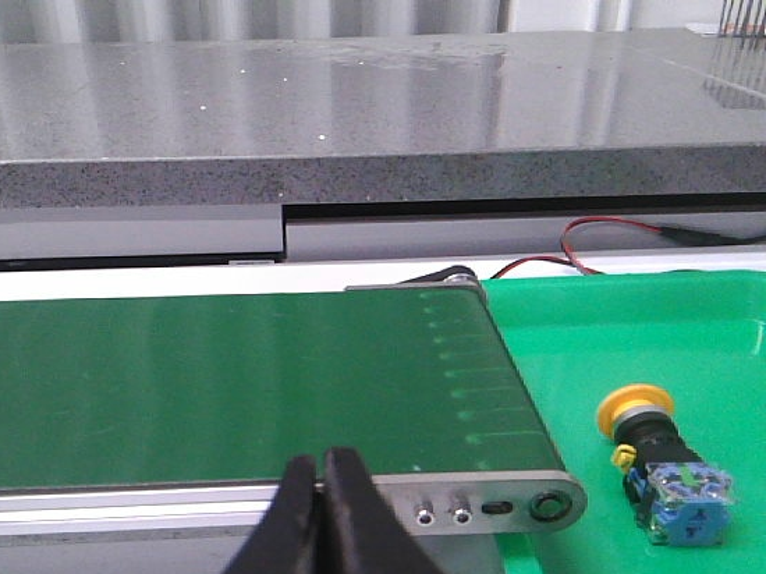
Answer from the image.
### how far to the green tray at column 655, row 321 from the fingertips
Report lengths in mm. Reply in plain English.
416 mm.

### how far to the button at column 662, row 467 from the fingertips
Report lengths in mm. Reply in plain English.
243 mm.

